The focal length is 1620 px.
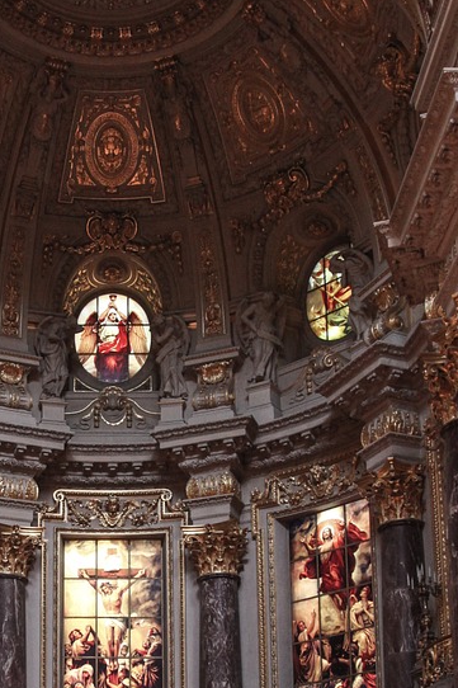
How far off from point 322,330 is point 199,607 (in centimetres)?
564

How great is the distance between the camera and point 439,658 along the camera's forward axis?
79.1 feet

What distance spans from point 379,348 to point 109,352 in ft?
25.1

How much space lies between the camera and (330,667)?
1116 inches

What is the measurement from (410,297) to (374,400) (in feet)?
11.2

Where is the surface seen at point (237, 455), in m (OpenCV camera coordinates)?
(0.16, 2.04, 30.01)

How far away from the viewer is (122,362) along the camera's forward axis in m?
32.3

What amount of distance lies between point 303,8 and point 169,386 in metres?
7.72

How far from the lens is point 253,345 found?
101 feet

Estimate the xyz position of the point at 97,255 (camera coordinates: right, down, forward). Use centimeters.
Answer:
(-265, -177, 3235)

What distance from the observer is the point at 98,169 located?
32.0 metres

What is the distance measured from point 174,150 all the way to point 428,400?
26.8 feet

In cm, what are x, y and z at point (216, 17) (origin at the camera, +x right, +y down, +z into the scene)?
(-23, -604, 2981)

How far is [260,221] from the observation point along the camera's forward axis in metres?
31.4

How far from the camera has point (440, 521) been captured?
25.6 m

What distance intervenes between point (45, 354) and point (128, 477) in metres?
2.97

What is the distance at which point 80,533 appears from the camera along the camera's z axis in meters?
30.7

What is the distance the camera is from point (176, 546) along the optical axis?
30.5 metres
